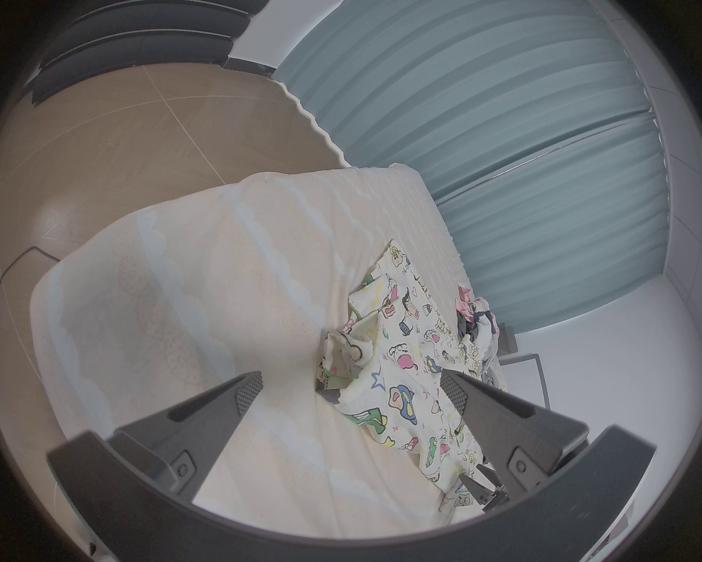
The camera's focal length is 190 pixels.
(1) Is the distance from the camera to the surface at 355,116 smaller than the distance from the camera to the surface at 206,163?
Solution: No
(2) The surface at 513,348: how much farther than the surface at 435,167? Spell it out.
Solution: Three hundred ninety-nine millimetres
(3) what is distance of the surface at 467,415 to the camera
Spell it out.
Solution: Sixty-four millimetres
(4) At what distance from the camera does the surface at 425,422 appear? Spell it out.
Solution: Two hundred one millimetres
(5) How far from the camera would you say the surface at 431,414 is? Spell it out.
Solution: Two hundred sixteen millimetres
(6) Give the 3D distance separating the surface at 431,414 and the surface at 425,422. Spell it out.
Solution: Twenty-one millimetres
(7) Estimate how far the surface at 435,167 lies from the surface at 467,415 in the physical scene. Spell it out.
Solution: One thousand four hundred forty-nine millimetres
